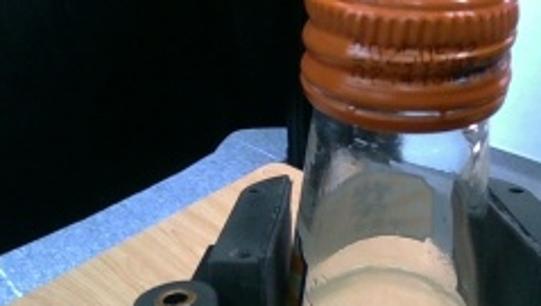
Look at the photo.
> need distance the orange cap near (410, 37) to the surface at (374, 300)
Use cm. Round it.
approx. 4 centimeters
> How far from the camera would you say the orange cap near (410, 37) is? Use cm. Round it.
approx. 6 centimeters
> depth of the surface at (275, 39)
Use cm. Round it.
approx. 159 centimeters
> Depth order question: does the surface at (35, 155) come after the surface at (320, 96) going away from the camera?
yes
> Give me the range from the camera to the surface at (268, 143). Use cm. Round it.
approx. 211 centimeters
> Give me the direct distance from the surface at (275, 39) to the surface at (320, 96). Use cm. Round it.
approx. 156 centimeters
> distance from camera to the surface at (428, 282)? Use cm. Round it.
approx. 8 centimeters
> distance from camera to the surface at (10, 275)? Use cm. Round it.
approx. 154 centimeters
